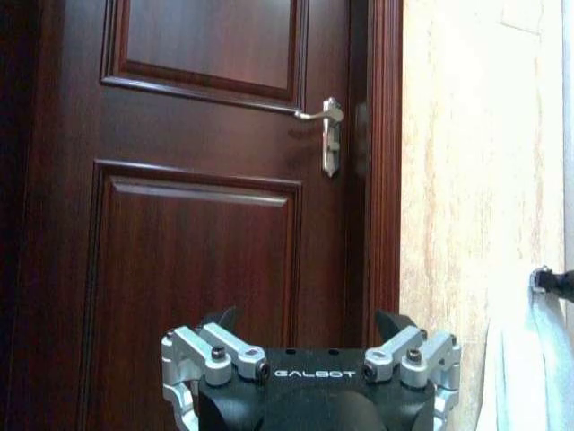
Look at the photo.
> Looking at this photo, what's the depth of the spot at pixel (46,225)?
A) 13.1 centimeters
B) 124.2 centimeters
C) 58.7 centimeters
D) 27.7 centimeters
C
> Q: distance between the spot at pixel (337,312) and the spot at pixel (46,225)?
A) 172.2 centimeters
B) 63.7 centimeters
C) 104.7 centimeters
B
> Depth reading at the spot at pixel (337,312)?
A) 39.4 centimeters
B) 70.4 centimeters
B
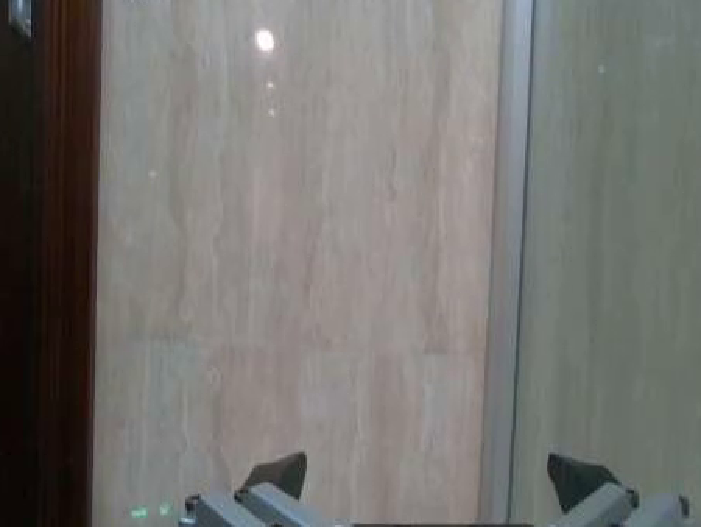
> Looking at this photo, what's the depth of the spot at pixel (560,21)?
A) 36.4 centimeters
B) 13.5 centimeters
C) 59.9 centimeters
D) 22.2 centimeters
C
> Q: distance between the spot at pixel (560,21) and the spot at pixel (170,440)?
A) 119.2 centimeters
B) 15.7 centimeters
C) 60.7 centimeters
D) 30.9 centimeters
C
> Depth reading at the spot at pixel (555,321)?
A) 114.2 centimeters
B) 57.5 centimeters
B
